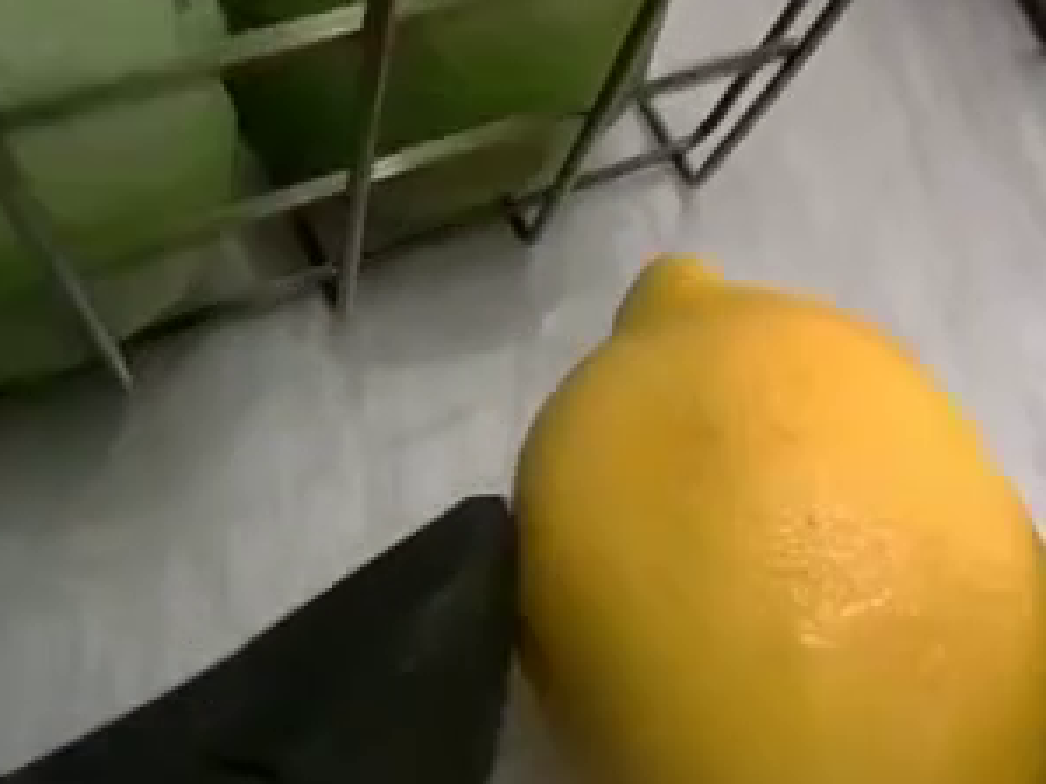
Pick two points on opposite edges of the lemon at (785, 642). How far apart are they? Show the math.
Physical span ~ 4.5 cm
Opposite edges: (586, 770), (1017, 495)
Apparent span = sqrt((1017 - 586)**2 + (770 - 495)**2) = 511 px
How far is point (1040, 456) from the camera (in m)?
0.16
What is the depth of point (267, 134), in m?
0.12
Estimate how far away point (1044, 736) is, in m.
0.09
